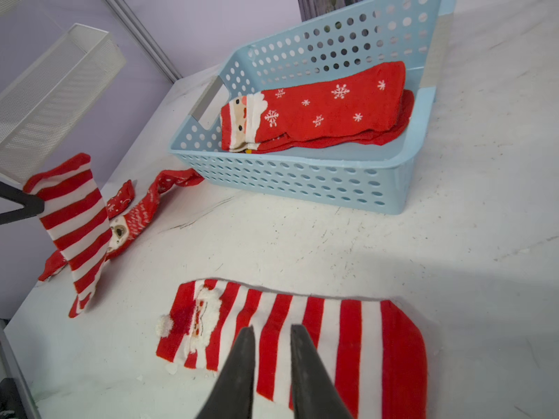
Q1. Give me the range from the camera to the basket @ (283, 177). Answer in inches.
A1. Its depth is about 9.3 inches.

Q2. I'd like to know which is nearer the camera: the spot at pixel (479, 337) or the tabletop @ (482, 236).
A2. The spot at pixel (479, 337) is closer to the camera.

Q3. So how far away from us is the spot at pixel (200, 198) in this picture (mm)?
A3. Looks like 365 millimeters.

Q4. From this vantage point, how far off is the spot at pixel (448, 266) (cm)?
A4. About 18.5 centimeters from the camera.

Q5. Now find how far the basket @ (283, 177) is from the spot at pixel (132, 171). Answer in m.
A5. They're about 0.466 meters apart.

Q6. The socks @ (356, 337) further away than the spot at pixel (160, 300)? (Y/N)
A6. N.

